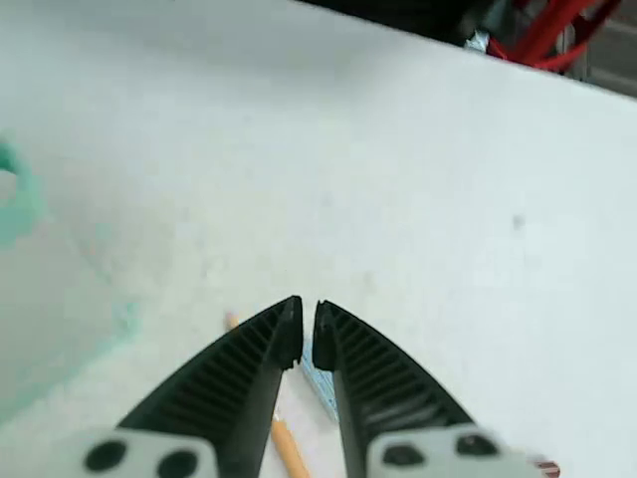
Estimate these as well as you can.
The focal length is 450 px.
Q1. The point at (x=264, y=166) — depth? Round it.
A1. 37 centimetres

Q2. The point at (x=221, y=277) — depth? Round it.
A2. 34 centimetres

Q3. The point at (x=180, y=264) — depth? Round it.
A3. 33 centimetres

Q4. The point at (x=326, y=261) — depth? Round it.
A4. 35 centimetres

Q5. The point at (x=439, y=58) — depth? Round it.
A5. 44 centimetres

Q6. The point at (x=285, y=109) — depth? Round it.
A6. 39 centimetres

